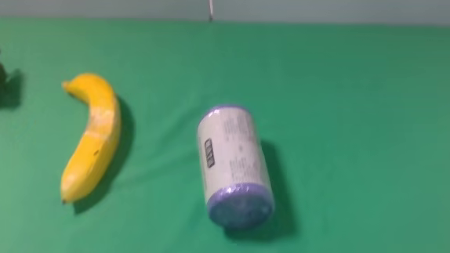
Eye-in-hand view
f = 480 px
<question>Along the camera's axes, how far is it from the banana @ (92, 155) to the roll @ (237, 189) in each of left/right, up/down and forward/back? (Unit: mm)</question>
<answer>147 right, 33 down and 72 back</answer>
<question>Quick check: is the roll too wide for fingers that open to 30 mm?</question>
<answer>yes</answer>
